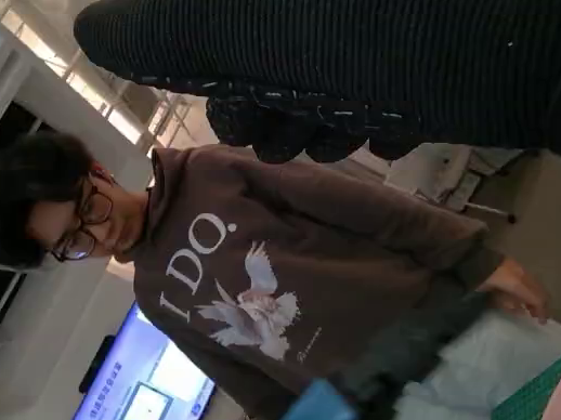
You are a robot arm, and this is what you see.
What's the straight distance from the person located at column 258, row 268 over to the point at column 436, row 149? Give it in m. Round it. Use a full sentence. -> A straight line from the person located at column 258, row 268 to the point at column 436, row 149 would be 2.72 m long.
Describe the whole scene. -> The view is tilted, and a person in glasses and a dark brown sweatshirt printed with white birds is looking down. A lit screen is behind them at the lower left, and a ribbed black gripper part fills the top edge. Something pale and a patch of green can be seen at the lower right.
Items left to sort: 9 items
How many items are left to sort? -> There are 9 items left to sort.
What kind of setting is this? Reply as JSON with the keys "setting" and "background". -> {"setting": "indoor room", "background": ["lit screen", "pale walls", "bright windows or lights"]}
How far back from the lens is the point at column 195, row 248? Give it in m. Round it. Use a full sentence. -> In camera coordinates, the point at column 195, row 248 has a depth of 0.66 m.
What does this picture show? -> A tilted view of a person with dark hair and glasses in a brown hooded sweatshirt, with a ribbed black gripper finger across the top.
